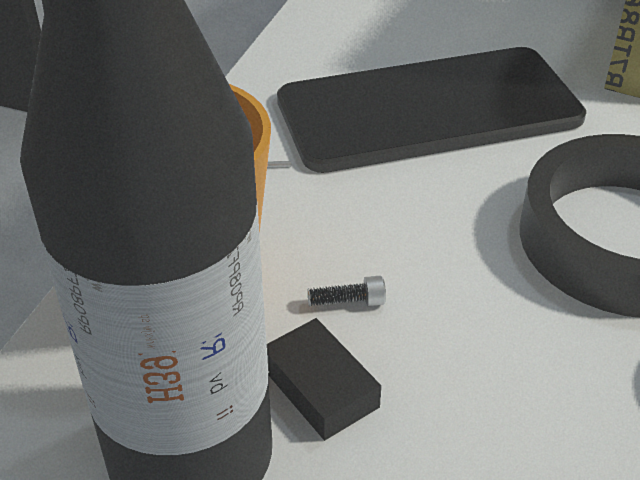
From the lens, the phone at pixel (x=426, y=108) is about 19 inches away.
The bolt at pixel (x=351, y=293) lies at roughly 15 inches from the camera.
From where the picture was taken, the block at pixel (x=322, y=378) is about 13 inches away.
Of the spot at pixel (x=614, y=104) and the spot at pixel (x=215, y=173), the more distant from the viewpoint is the spot at pixel (x=614, y=104).
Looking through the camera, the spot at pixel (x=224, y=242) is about 9 inches away.
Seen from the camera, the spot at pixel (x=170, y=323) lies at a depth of 10 inches.
